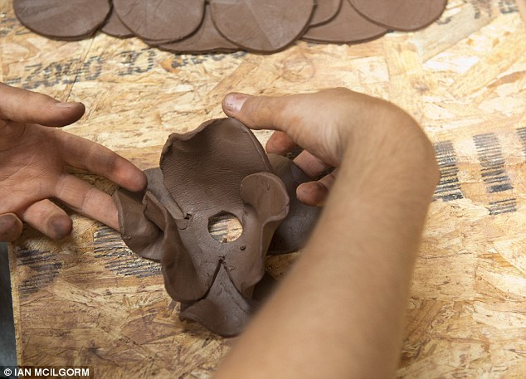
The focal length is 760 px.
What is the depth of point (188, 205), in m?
0.50
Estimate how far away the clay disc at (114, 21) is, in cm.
60.7
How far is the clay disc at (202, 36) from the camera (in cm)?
59.6
